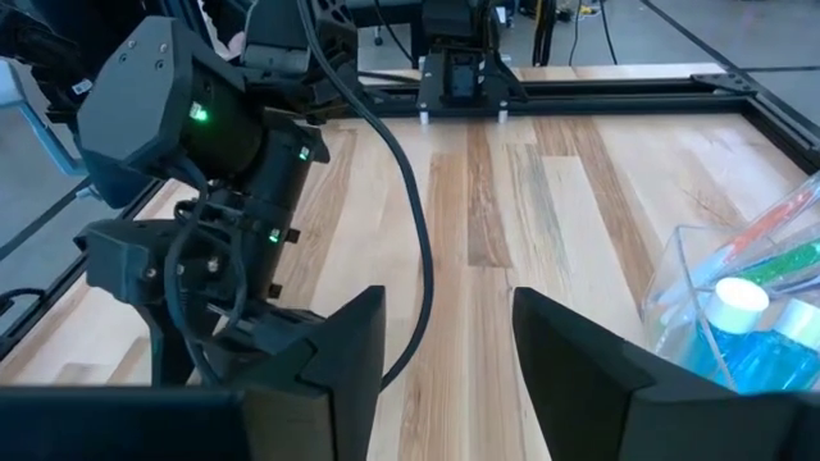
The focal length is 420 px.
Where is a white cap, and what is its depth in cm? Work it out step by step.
Position in the image: (738, 301)
Opposite edges: (725, 330), (749, 280)
Apparent span = √((749 − 725)² + (330 − 280)²) = 55 px
Actual span ≈ 2.9 cm
Depth = focal length × actual span / apparent span = 420 × 2.9 / 55 = 22.1 cm
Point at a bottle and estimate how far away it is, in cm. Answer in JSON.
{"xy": [778, 365], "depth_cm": 21.2}
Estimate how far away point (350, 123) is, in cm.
58.7
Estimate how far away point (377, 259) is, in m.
0.384
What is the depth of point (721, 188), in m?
0.431
